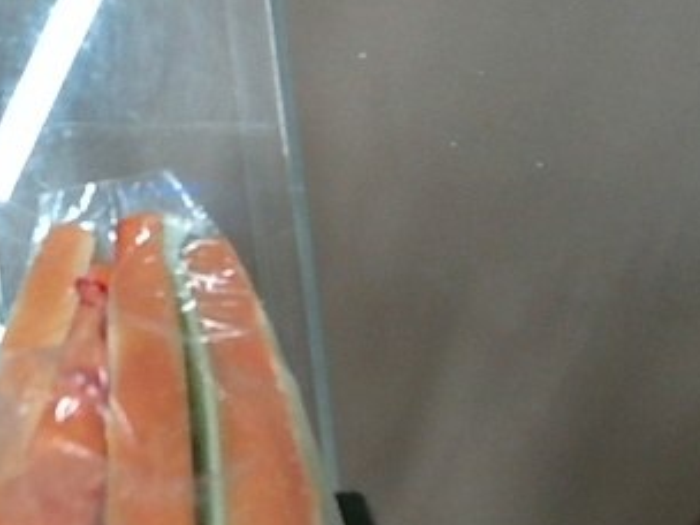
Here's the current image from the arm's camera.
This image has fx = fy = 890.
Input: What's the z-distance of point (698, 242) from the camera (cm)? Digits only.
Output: 35.3
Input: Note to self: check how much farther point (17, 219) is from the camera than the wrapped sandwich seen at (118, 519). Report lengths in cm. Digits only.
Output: 6.7
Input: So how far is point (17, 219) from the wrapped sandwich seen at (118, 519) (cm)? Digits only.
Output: 8.9
